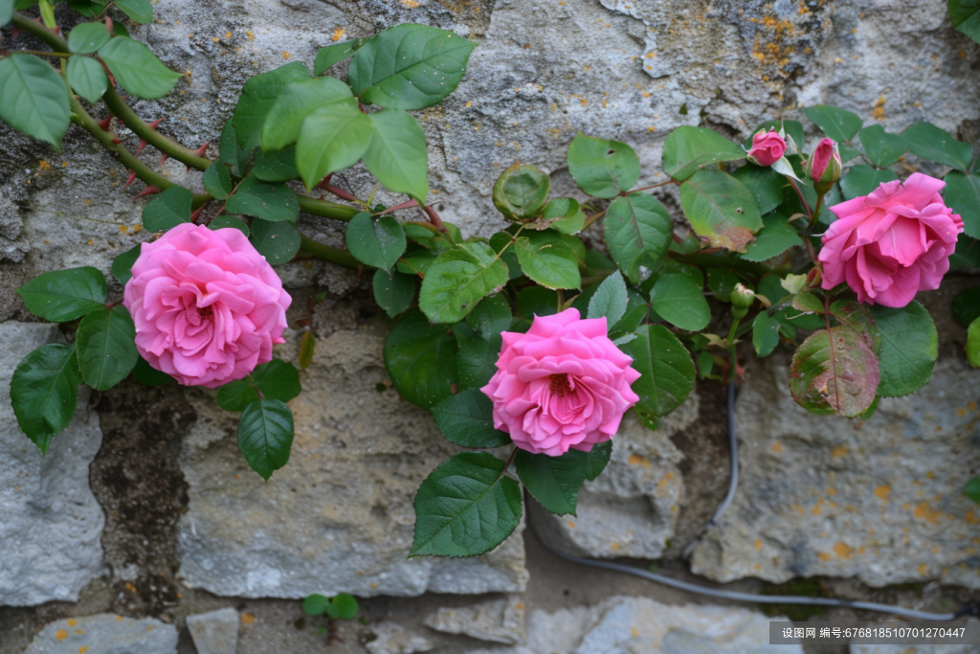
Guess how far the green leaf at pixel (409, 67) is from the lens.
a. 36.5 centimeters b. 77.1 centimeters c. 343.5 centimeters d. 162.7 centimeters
a
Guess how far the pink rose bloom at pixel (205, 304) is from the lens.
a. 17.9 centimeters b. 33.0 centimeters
b
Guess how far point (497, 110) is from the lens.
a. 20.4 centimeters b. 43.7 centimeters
b
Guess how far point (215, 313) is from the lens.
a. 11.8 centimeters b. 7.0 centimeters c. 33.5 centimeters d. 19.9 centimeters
c
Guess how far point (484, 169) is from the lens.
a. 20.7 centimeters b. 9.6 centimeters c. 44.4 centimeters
c
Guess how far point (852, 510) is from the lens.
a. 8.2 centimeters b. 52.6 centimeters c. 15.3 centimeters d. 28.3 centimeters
b
